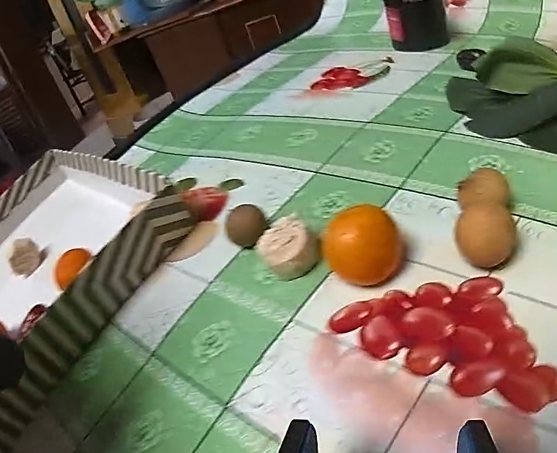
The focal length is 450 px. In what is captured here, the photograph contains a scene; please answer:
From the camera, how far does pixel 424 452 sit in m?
0.127

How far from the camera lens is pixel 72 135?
11.730 ft

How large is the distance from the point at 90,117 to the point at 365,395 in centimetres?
440.9

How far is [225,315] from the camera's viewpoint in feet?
0.690

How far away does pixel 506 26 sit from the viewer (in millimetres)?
385

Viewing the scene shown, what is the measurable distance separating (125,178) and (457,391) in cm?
25.5

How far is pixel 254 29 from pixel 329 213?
1.330 m

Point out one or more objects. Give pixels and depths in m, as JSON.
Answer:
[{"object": "dark jar", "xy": [416, 11], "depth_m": 0.370}]

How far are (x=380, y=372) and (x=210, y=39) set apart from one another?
147.7cm

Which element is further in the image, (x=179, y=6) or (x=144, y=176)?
(x=179, y=6)

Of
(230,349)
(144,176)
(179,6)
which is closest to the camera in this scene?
(230,349)

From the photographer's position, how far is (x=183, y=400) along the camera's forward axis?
7.19 inches

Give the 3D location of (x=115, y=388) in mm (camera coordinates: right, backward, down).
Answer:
(-84, -204, 75)

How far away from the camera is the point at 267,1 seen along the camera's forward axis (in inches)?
52.58

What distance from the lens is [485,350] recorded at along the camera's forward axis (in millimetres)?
146

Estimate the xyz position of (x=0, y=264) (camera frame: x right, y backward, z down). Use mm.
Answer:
(-252, -350, 19)

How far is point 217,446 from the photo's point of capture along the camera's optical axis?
0.521 ft

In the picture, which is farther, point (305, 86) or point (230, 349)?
point (305, 86)
